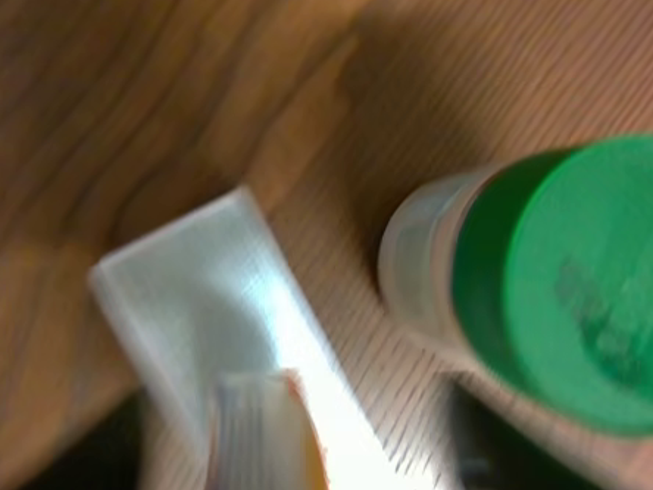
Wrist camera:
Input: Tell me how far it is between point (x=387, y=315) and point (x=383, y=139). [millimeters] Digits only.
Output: 68
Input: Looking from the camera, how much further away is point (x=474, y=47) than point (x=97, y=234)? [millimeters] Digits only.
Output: 31
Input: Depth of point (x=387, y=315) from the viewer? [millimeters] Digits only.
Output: 187
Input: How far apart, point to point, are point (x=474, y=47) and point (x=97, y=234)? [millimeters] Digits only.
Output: 162
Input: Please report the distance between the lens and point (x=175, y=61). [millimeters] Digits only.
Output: 170
